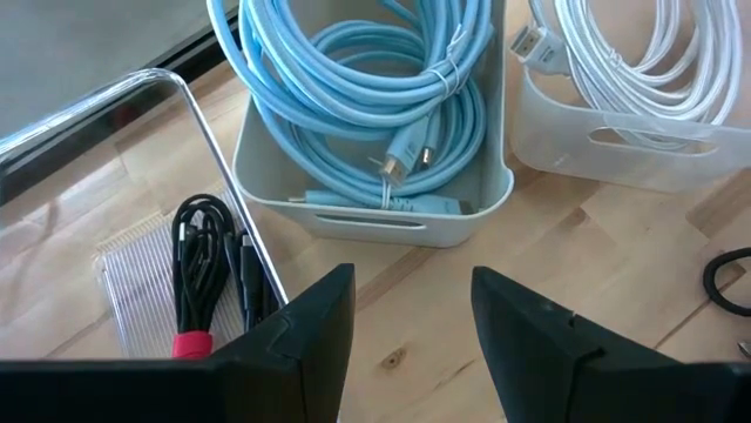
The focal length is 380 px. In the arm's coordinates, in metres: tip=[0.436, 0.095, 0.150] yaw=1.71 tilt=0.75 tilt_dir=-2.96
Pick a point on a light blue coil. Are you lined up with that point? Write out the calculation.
Light blue coil: at (376, 94)
Going straight down, the gripper lands at: (406, 332)
Offset right in the picture ≈ -0.014 m
Offset up in the picture ≈ 0.105 m
Picture right, in the arm's axes = (cos(yaw), sin(yaw)) = (cos(1.71), sin(1.71)) = (-0.139, 0.990)
Picture up, in the arm's axes = (-sin(yaw), cos(yaw)) = (-0.990, -0.139)
Move = offset right * picture right + offset up * picture up = -0.014 * (-0.139, 0.990) + 0.105 * (-0.990, -0.139) = (-0.102, -0.028) m
Goal = tip + move = (0.436, 0.095) + (-0.102, -0.028) = (0.334, 0.067) m
Distance to move = sqrt((-0.102)^2 + (-0.028)^2) = 0.106 m
Lined up (within 0.02 m)? 0.106 >= 0.02, so no
